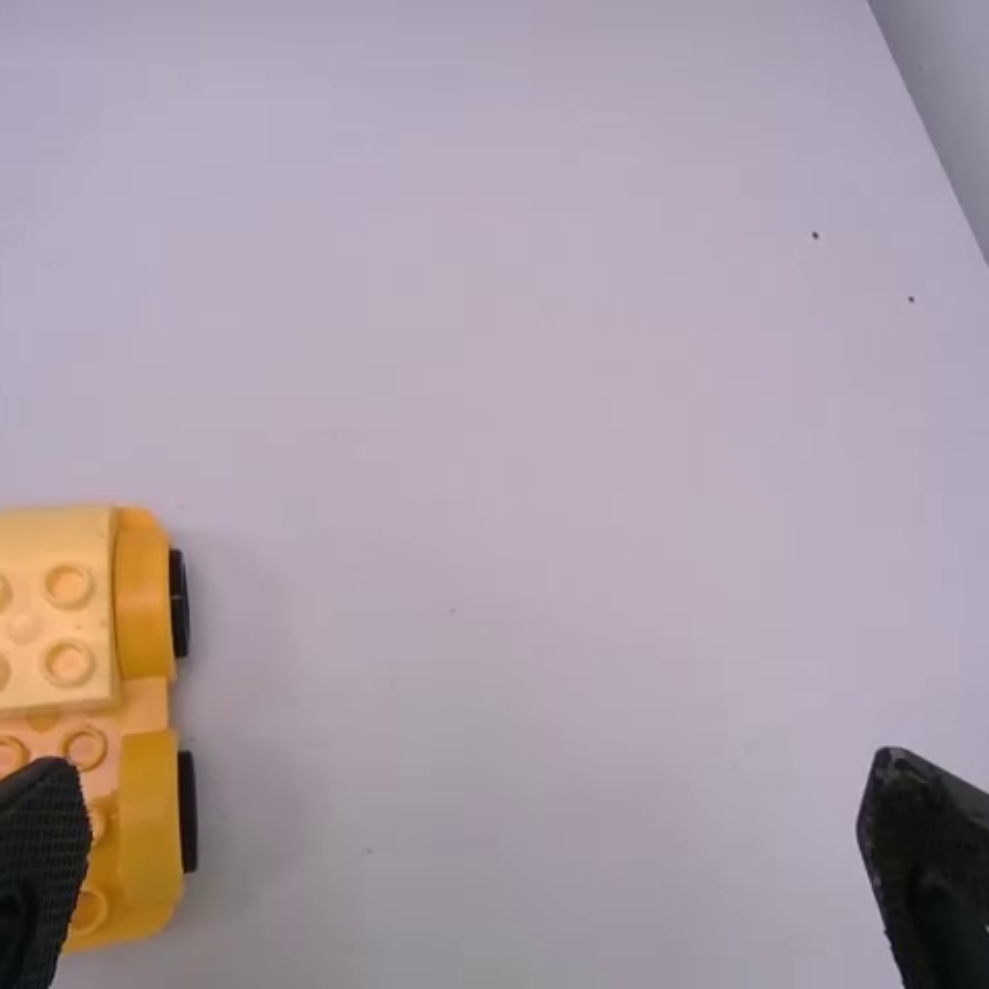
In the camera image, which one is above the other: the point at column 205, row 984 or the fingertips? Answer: the fingertips
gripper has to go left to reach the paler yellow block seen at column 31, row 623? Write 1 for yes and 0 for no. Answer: 1
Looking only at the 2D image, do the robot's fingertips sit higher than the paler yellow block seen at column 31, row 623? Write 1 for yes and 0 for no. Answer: 0
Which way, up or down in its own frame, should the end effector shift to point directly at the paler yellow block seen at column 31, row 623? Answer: down
